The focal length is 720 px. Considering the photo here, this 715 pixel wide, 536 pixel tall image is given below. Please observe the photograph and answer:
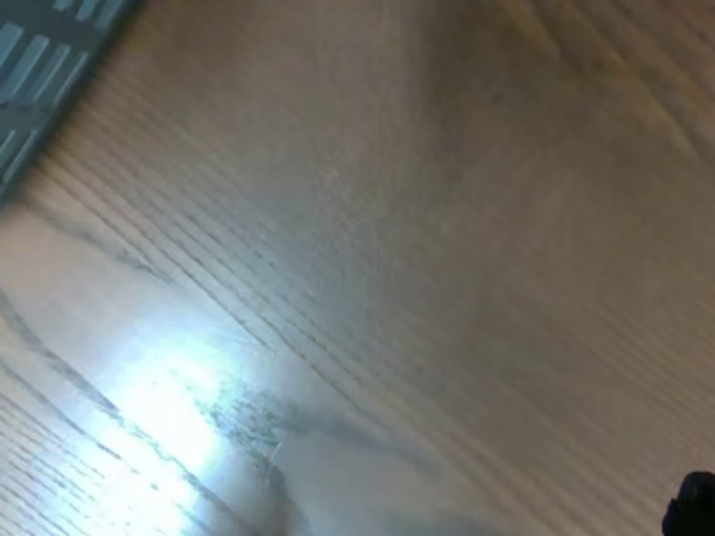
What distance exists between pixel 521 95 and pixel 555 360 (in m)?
0.12

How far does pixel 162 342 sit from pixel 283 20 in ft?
0.51

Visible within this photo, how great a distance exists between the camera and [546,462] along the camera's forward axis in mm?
337

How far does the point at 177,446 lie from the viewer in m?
0.34

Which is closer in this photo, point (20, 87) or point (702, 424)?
point (20, 87)

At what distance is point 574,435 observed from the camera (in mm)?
335

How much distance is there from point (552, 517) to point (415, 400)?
0.09 meters

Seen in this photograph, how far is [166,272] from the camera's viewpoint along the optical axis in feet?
1.07

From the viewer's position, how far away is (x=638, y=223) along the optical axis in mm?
324

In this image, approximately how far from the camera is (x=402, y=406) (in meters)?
0.33

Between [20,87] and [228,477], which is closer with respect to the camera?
[20,87]

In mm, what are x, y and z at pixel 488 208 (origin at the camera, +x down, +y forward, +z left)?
(-27, 324, -58)

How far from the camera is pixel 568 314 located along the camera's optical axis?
0.33 m

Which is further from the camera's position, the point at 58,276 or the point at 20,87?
the point at 58,276

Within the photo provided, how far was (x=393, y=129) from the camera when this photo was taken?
32.0 centimetres

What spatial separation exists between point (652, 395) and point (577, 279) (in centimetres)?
6.4

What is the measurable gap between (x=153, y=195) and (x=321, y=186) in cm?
7.7

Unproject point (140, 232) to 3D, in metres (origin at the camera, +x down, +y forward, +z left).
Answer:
(-0.016, 0.325, 0.100)

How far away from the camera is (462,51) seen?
31.6 cm

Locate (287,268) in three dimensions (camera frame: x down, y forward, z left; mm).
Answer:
(0, 327, 32)

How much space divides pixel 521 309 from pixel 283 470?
13.4 centimetres
